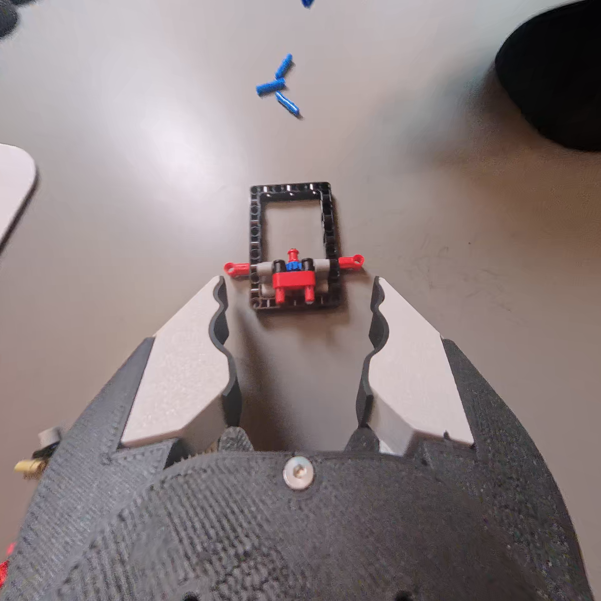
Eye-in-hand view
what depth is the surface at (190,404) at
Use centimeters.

~6.7 cm

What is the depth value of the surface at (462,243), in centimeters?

~17.1 cm

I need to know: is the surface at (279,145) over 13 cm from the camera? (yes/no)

yes

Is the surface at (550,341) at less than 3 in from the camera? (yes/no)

no

